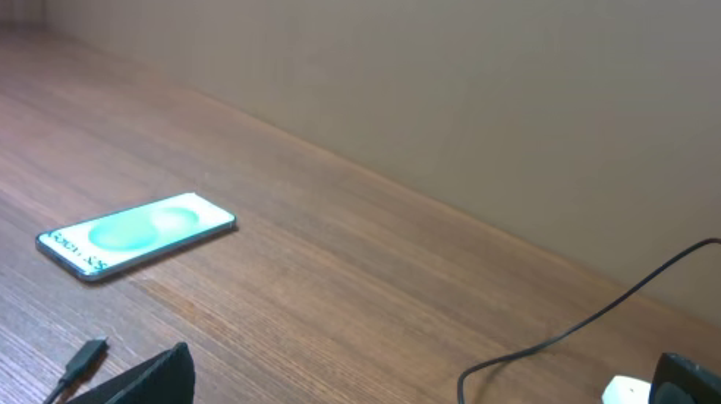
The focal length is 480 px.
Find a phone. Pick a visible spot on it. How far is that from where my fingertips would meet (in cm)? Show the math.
Where the fingertips would meet: at (422, 375), depth ≈ 9.5 cm
Phone: at (103, 245), depth ≈ 37.3 cm
Ahead = object depth - fingertip depth = 37.3 - 9.5 = 27.8 cm
Right of the fingertips ≈ -25.3 cm
Down from the fingertips ≈ 0.0 cm
Total distance = √(ahead² + right² + down²) = √(27.8² + (-25.3)² + 0.0²) = 37.6 cm
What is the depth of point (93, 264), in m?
0.35
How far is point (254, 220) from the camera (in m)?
0.48
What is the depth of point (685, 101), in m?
0.52
